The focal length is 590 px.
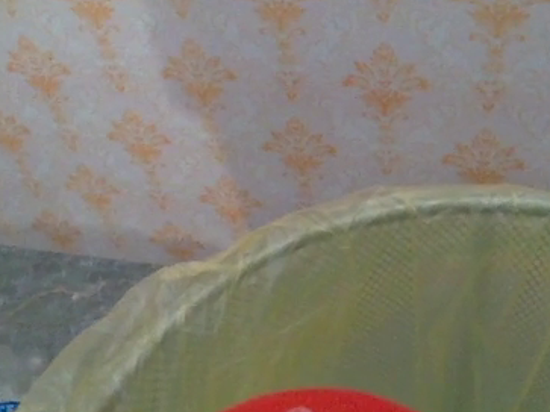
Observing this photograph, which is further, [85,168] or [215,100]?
[85,168]

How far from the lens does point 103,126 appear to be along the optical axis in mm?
526

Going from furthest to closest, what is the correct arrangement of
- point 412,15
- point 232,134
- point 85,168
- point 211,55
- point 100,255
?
1. point 100,255
2. point 85,168
3. point 232,134
4. point 211,55
5. point 412,15

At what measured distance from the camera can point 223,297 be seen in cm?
21.0

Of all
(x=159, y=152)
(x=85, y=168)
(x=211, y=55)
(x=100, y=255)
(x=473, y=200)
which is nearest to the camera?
(x=473, y=200)

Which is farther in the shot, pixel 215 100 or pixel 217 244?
pixel 217 244

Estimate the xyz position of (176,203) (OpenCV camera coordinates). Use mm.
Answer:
(-90, -1, 563)

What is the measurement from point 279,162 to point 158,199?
13.9 cm

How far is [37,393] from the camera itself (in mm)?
178

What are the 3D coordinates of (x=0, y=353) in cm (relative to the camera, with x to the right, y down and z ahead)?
(-25.8, 14.0, 57.5)

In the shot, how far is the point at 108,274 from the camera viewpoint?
2.081 feet

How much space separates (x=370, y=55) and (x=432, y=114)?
0.201 feet

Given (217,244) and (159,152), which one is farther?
(217,244)

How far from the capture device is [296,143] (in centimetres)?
47.2

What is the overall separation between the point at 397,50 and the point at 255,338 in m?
0.245

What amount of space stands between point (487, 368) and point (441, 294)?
5.0 centimetres

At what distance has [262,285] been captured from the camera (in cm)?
21.7

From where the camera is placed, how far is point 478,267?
0.230 meters

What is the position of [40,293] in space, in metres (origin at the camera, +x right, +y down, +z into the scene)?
(-0.241, 0.091, 0.629)

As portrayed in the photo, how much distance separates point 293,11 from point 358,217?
220 millimetres

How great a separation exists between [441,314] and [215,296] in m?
0.099

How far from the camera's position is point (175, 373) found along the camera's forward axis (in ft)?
0.668

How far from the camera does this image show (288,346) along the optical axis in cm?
23.6
